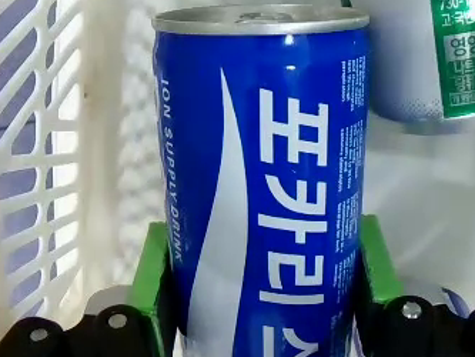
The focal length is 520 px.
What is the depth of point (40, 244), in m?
0.142
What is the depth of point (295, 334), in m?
0.117
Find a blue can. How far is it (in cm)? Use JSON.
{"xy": [263, 213], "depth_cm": 10.8}
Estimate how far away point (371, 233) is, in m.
0.136
